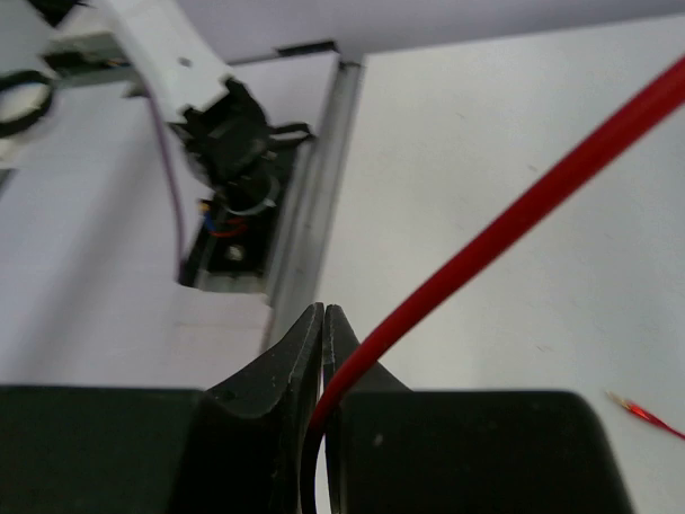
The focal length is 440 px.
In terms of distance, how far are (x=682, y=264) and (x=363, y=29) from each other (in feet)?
1.71

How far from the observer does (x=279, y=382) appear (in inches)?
3.27

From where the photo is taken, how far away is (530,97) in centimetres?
52.1

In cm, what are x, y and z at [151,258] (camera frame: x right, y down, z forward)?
(-22.3, 0.2, 51.4)

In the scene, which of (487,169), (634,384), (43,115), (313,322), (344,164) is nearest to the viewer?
(313,322)

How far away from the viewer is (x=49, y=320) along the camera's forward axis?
1.623 feet

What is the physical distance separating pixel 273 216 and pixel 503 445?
18.61 inches

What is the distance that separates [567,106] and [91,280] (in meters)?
0.58

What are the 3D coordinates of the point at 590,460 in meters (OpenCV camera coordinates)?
(0.018, 0.015, 0.032)

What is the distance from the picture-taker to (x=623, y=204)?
0.41 meters

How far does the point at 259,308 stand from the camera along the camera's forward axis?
1.428 feet

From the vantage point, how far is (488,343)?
0.36 m

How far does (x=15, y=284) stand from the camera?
544 mm

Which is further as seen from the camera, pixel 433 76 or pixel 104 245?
pixel 433 76

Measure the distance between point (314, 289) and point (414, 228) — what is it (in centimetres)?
11.7

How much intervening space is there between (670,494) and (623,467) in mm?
27

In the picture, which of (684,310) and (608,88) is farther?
(608,88)

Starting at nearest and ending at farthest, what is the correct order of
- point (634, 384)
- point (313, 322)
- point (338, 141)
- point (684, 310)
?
point (313, 322)
point (634, 384)
point (684, 310)
point (338, 141)

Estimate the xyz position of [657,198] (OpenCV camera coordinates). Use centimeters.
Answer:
(28.9, -5.3, 40.1)

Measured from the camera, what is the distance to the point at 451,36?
648 millimetres

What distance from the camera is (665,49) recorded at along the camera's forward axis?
20.24 inches

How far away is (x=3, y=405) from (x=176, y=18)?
0.39m

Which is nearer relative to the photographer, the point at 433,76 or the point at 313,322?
the point at 313,322
